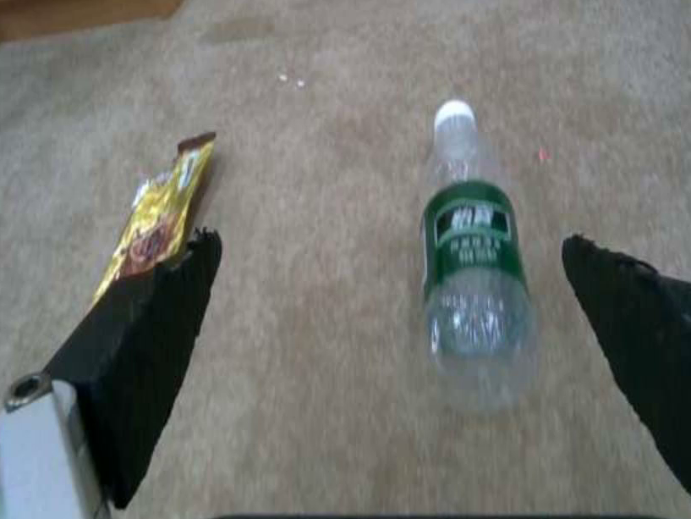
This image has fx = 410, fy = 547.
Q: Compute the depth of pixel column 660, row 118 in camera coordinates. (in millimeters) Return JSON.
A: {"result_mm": 311}
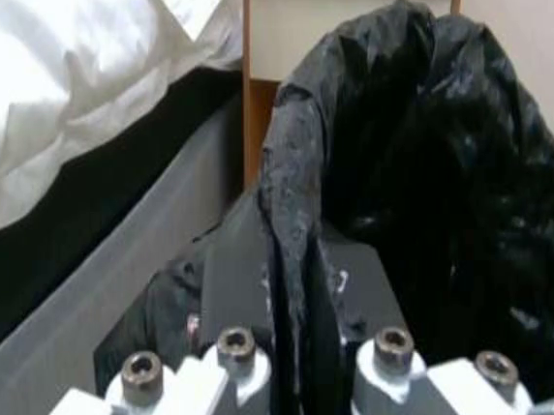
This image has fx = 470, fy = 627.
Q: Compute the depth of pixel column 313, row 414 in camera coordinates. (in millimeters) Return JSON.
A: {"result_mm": 106}
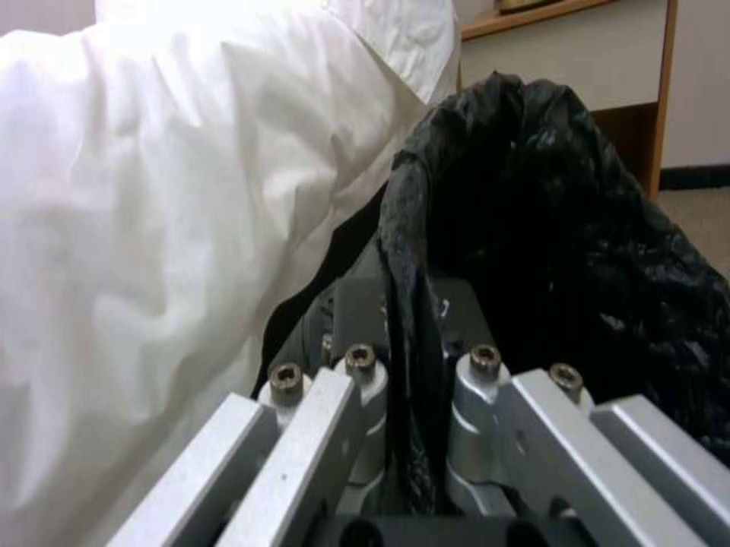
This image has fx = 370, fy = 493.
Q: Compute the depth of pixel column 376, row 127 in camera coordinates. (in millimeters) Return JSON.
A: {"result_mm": 540}
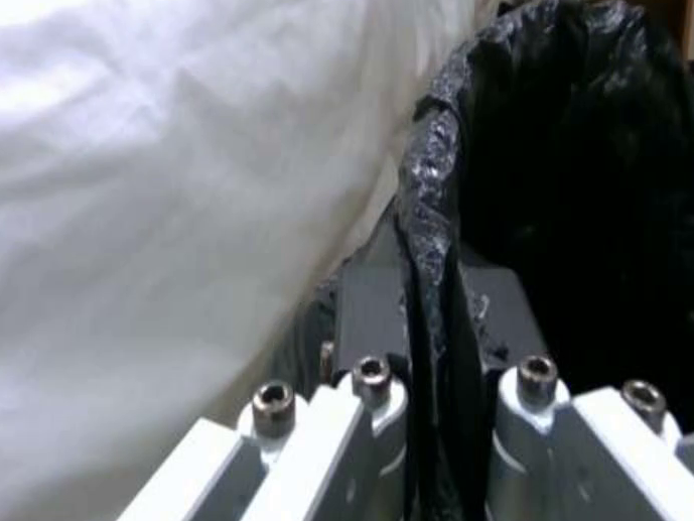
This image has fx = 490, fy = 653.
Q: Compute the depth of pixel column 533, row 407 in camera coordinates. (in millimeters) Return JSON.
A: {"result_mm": 80}
